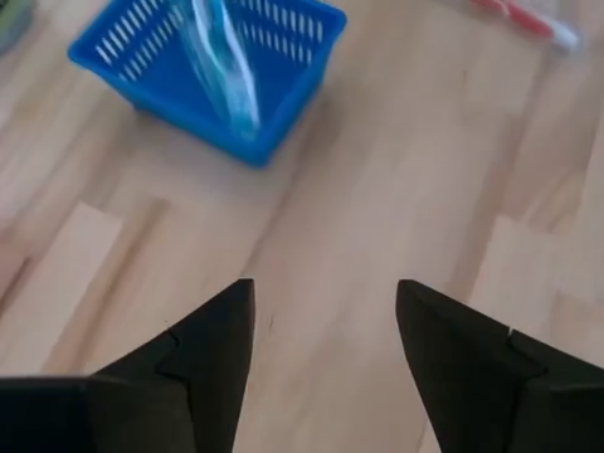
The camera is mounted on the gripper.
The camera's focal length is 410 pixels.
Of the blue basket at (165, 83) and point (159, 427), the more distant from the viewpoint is the blue basket at (165, 83).
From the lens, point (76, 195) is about 11.5 inches away.
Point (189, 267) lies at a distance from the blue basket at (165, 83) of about 5.8 inches.
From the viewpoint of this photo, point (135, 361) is 2.5 inches away.
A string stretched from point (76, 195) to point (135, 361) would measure 10.6 inches.
